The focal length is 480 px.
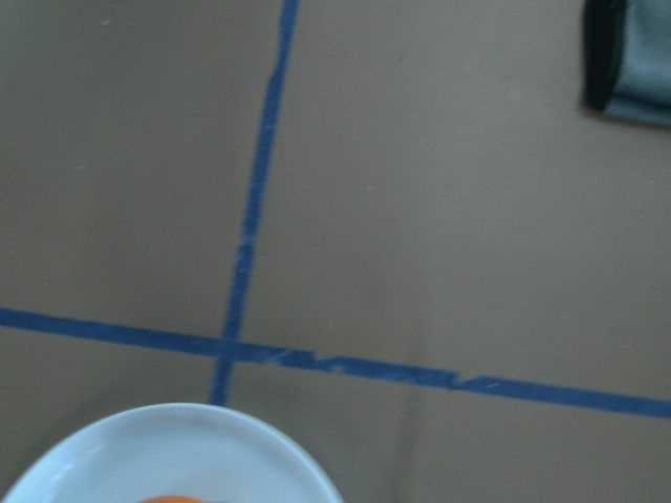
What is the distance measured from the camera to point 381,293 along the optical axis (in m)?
0.27

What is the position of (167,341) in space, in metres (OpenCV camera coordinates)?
(-0.093, 0.050, 0.267)

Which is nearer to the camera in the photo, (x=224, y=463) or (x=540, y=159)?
(x=224, y=463)

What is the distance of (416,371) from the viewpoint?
266 mm

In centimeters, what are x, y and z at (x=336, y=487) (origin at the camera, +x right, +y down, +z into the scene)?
(0.0, 12.5, 25.4)

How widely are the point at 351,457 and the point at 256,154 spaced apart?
0.18m

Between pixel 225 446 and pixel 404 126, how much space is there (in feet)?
0.68

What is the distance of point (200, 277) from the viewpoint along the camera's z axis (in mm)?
274

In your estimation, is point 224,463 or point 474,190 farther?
point 474,190

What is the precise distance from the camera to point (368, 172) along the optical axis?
0.29 meters

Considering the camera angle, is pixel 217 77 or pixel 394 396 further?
pixel 217 77

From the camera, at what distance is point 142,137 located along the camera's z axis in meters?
0.29

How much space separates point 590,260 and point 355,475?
179mm

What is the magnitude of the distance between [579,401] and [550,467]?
0.126ft

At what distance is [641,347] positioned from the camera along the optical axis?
10.66 inches

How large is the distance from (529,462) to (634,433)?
0.06 m

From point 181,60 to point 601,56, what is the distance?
10.12 inches

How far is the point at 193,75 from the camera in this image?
296 mm

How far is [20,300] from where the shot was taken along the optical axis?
269 mm

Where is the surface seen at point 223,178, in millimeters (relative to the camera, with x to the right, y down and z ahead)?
(-66, -42, 284)

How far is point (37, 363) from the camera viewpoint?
0.26 metres
